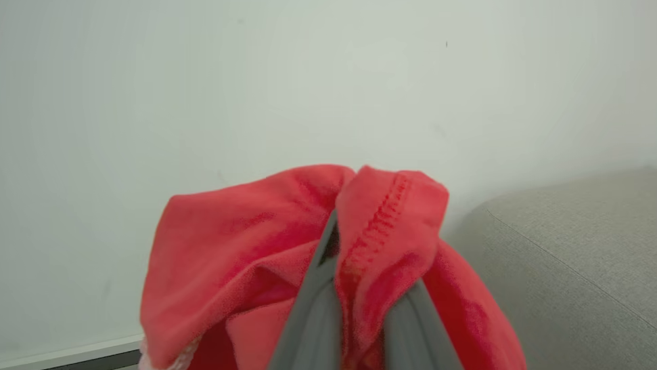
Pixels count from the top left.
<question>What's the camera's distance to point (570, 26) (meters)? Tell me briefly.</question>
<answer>The depth of point (570, 26) is 0.671 m.</answer>
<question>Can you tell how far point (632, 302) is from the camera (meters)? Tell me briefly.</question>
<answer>From the lens, point (632, 302) is about 0.377 m away.</answer>
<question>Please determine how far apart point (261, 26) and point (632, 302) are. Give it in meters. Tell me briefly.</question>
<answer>Point (261, 26) and point (632, 302) are 0.628 m apart.</answer>
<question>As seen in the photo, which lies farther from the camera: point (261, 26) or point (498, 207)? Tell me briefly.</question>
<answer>Comparing point (261, 26) with point (498, 207), the object at greater depth is point (498, 207).</answer>
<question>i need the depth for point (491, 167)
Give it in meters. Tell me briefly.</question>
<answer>In this image, the depth of point (491, 167) is roughly 0.769 m.</answer>
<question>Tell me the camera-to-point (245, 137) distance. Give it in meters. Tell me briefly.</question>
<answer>Measured from the camera, point (245, 137) is 0.556 m away.</answer>
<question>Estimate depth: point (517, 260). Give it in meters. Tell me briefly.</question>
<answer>From the lens, point (517, 260) is about 0.509 m away.</answer>
